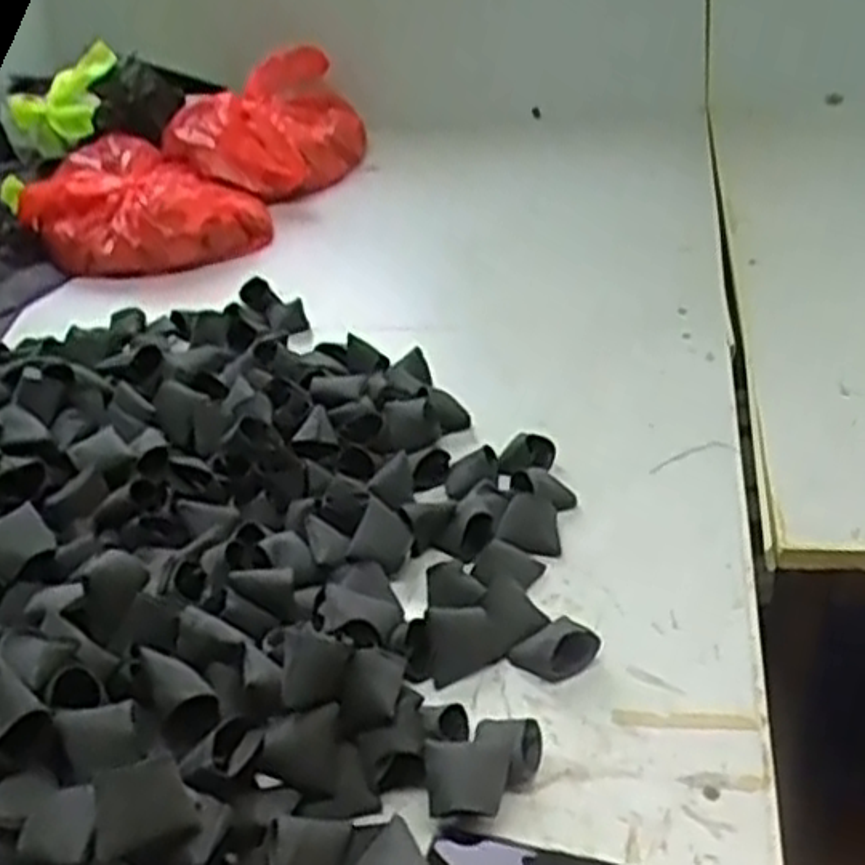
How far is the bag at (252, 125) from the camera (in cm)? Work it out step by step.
Edge pixels: (165, 153), (329, 60)
Physical span ≈ 22.0 cm
Apparent span = √((329 - 165)² + (153 - 60)²) = 189 px
Focal length ≈ 1040 px
Depth = focal length · physical span / apparent span = 1040 · 22.0 / 189 = 121.1 cm
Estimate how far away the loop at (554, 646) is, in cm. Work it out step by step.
Edge pixels: (527, 671), (591, 630)
Physical span ≈ 4.3 cm
Apparent span = √((591 - 527)² + (671 - 630)²) = 76 px
Depth = focal length · physical span / apparent span = 1040 · 4.3 / 76 = 58.8 cm
